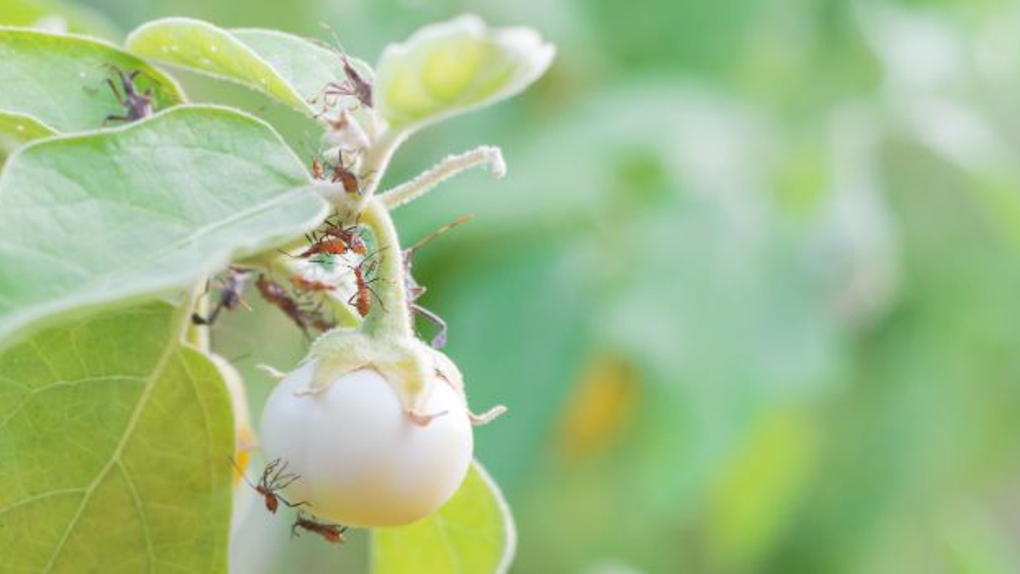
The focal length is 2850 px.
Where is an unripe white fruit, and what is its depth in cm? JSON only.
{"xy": [368, 446], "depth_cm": 36.8}
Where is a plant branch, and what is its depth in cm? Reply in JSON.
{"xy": [445, 174], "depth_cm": 37.1}
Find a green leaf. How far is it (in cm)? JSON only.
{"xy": [104, 228], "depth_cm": 33.5}
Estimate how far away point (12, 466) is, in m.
0.386
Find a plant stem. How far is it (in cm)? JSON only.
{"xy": [387, 276], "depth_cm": 37.4}
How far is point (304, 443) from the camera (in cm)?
37.1
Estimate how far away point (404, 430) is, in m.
0.369
